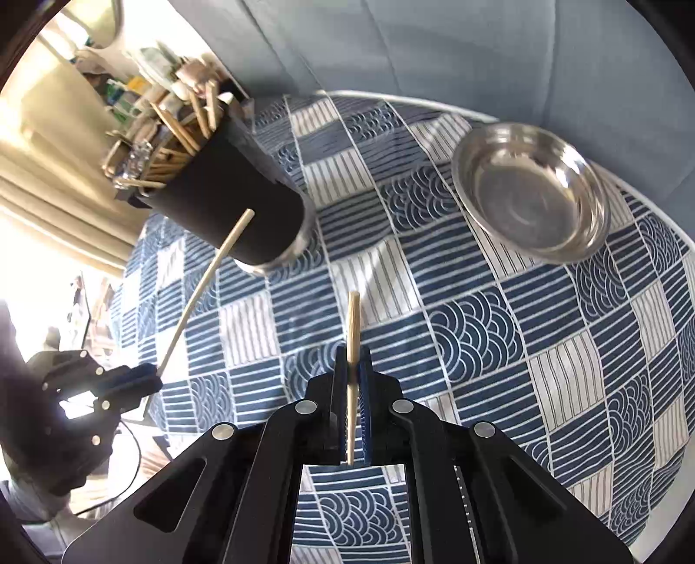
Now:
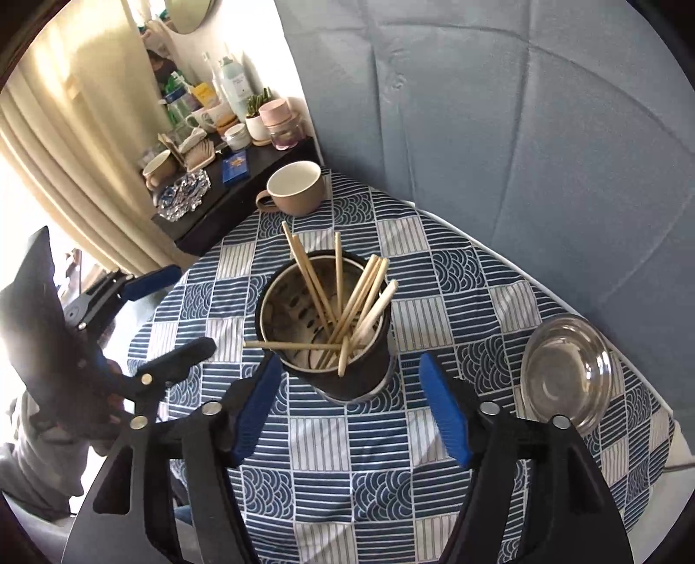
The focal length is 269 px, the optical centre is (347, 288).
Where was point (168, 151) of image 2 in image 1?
[119, 141]
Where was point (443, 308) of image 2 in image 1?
[357, 155]
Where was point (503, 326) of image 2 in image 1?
[432, 154]
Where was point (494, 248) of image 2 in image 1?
[408, 95]
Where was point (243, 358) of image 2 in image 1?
[184, 270]
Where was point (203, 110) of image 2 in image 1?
[141, 99]
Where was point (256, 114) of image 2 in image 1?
[177, 78]
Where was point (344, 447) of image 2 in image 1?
[270, 324]
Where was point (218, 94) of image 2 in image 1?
[148, 80]
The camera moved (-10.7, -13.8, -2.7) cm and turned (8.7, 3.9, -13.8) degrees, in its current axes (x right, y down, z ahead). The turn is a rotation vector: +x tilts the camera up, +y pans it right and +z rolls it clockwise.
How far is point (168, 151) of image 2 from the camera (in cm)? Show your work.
In image 1: (119, 141)
Lens distortion: too large to triangulate
Depth by eye ~ 51.4 cm
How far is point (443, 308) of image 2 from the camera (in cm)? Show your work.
In image 1: (357, 155)
Lens distortion: too large to triangulate
Depth by eye ~ 35.3 cm
